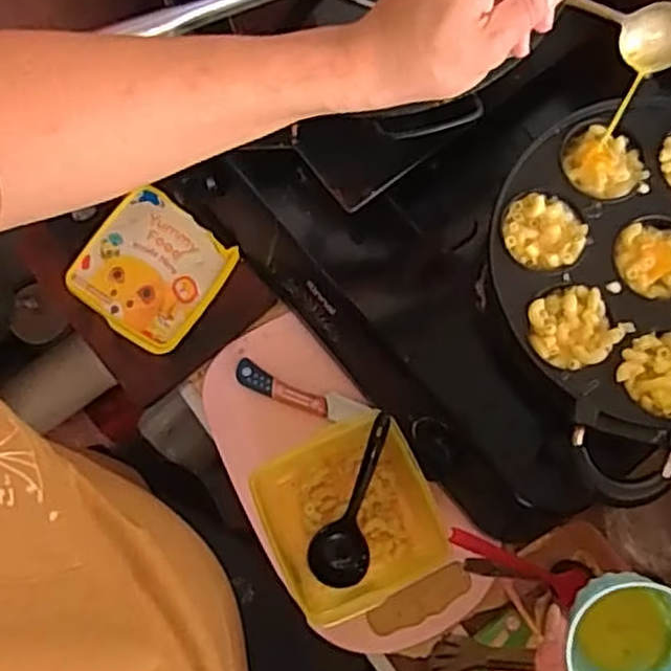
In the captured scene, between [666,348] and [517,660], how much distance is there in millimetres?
277

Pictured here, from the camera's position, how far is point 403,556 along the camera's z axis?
698mm

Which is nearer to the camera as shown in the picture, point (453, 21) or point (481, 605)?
point (453, 21)

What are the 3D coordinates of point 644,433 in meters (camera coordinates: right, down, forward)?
(0.235, 0.075, 0.558)

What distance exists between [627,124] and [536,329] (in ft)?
0.632

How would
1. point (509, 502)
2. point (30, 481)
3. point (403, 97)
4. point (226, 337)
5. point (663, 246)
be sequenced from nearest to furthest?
1. point (30, 481)
2. point (403, 97)
3. point (663, 246)
4. point (509, 502)
5. point (226, 337)

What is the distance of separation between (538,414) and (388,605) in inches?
8.99

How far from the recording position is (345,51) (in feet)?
1.341

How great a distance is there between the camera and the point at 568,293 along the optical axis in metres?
0.586

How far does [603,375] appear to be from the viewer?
1.863 ft

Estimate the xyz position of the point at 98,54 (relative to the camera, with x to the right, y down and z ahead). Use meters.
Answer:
(-0.127, -0.150, 0.399)

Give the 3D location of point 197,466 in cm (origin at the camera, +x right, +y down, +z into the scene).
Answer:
(-22.1, 20.9, 118.8)

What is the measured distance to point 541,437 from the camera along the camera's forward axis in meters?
0.665

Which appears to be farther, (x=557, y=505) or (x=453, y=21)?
(x=557, y=505)

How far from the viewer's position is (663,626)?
435 millimetres

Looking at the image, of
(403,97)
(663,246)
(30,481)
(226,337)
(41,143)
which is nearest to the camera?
(30,481)

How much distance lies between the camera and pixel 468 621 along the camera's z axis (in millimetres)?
696

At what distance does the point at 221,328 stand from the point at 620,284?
0.386 meters

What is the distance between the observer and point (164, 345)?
2.460ft

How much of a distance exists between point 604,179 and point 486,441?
25.7cm

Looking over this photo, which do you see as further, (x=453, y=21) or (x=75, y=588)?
(x=453, y=21)

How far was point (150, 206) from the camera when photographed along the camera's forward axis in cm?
78.1

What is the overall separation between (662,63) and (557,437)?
31.8 centimetres
